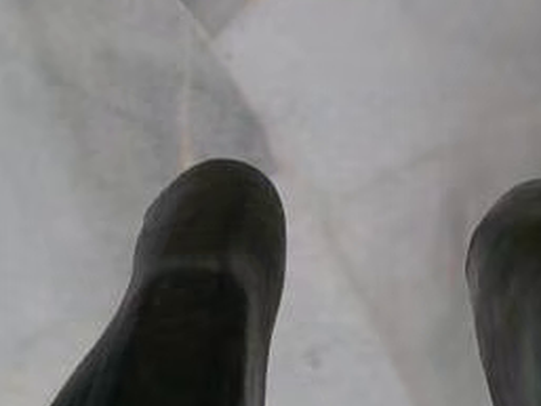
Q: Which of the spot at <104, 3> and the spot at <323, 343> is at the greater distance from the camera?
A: the spot at <104, 3>
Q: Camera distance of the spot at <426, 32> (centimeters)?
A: 69.9 centimeters
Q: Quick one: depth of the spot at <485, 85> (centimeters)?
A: 67.9 centimeters
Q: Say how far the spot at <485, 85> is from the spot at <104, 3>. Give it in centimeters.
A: 34.9 centimeters
